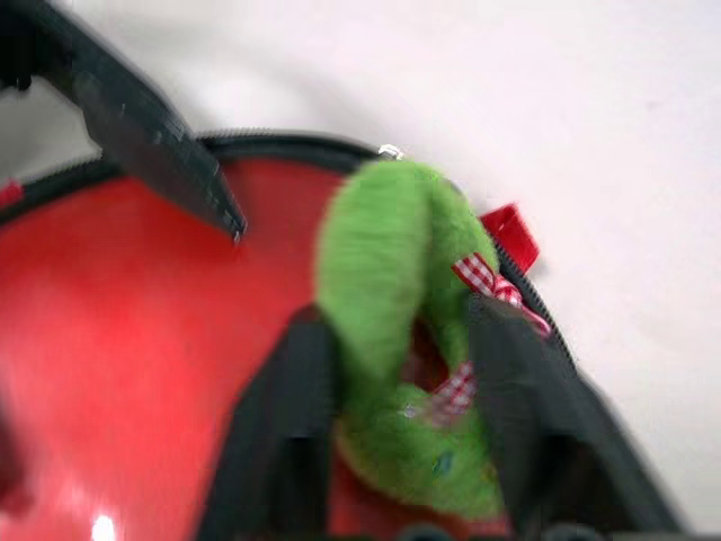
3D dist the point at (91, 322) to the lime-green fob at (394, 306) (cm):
7.7
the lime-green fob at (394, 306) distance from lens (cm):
8.4
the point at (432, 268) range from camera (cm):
9.8
